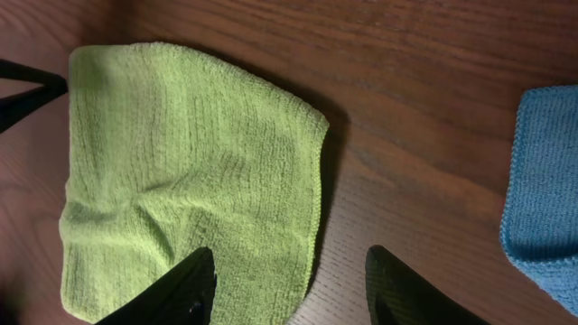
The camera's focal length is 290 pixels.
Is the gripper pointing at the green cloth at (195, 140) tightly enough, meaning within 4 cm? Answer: no
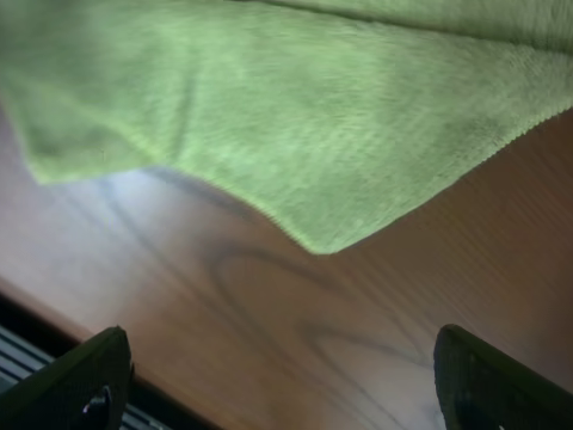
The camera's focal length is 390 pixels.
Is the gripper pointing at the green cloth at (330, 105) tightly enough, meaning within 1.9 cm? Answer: no
